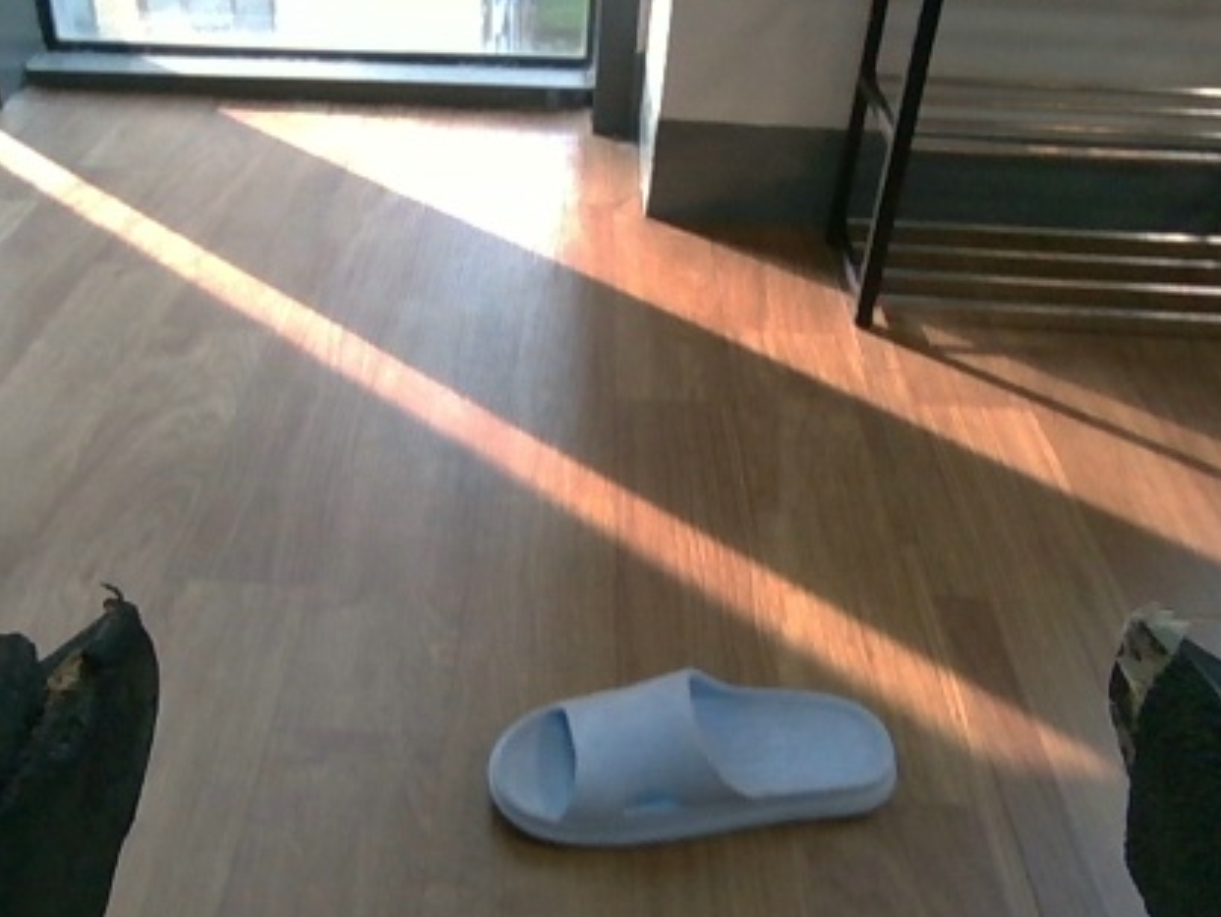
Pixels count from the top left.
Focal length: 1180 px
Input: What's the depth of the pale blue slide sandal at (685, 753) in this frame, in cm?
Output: About 65.0 cm
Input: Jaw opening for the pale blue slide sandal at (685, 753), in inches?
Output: About 3.5 in
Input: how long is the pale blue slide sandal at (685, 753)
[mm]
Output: About 231 mm
